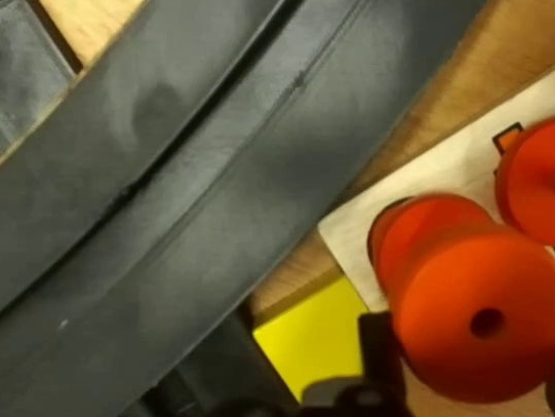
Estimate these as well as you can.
### Distance from camera: which is greater, the spot at pixel (396, 389) or the spot at pixel (524, 362)?
the spot at pixel (524, 362)

### Depth to the spot at pixel (442, 58), please. A rough figure will do.
18 centimeters

### how far away is the spot at pixel (396, 389) from the spot at pixel (524, 362)
A rough figure will do.
4 centimeters

